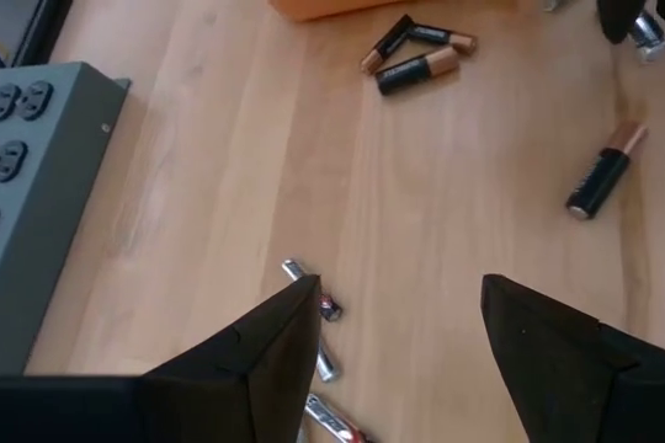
Tell me how much farther the gripper must advance to line up with the grey power strip at (x=24, y=185).
About 17.2 centimetres.

Which way, and how far, should the hand shift sideways to be centered on the grey power strip at (x=24, y=185)?
Left: 25.4 centimetres.

